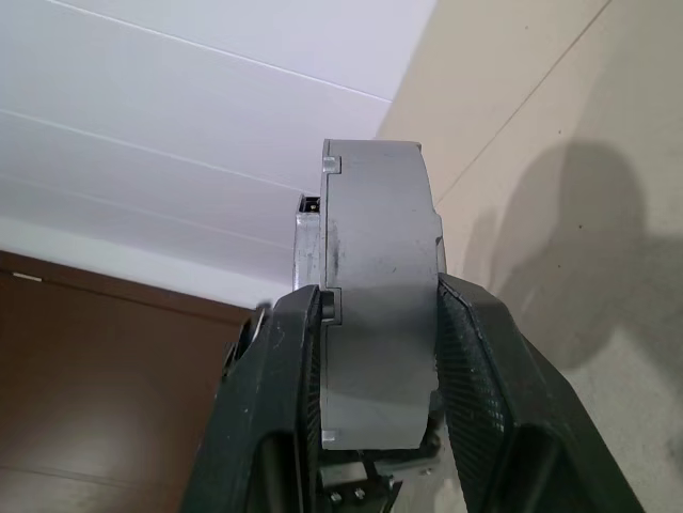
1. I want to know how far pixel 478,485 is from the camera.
6.8 cm
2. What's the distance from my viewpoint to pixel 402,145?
11.7 cm
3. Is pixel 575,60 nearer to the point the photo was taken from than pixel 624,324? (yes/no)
no
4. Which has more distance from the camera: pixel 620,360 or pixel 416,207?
pixel 620,360
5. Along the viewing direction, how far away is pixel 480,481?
6.8 cm
